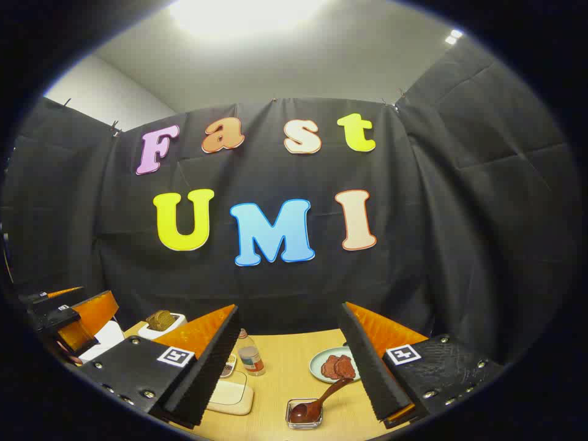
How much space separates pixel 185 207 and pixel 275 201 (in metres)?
0.436

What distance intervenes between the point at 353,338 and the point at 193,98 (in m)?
2.705

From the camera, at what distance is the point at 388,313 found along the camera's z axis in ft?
2.561

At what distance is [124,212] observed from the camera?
2.514 ft

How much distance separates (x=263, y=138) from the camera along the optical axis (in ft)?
2.998

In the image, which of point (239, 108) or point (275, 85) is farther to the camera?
point (275, 85)

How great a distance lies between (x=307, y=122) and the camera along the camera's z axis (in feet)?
3.084

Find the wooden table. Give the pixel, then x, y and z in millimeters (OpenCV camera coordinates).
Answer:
(288, 362), at (-16, 538, 501)

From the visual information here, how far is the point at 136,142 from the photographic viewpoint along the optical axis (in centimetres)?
80.0

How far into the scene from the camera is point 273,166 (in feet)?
2.941

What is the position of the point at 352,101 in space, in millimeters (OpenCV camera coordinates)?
(370, -844, 994)

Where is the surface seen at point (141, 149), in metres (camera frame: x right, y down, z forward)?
(-0.873, -0.473, 0.815)

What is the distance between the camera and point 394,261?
2.724 ft

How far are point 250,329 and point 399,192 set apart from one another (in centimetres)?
104.3

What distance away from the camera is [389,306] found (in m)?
0.788

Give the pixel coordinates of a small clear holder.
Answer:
[304,414]

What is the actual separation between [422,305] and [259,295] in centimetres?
80.0

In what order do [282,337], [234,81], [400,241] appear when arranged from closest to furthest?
1. [282,337]
2. [400,241]
3. [234,81]

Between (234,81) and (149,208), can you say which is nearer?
(149,208)
